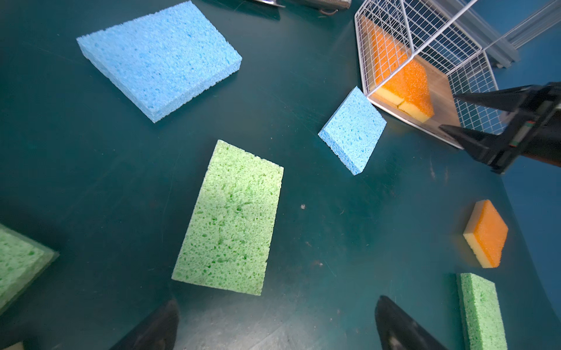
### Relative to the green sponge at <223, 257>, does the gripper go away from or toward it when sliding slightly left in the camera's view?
toward

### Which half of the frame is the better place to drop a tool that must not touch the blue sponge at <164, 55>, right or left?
right

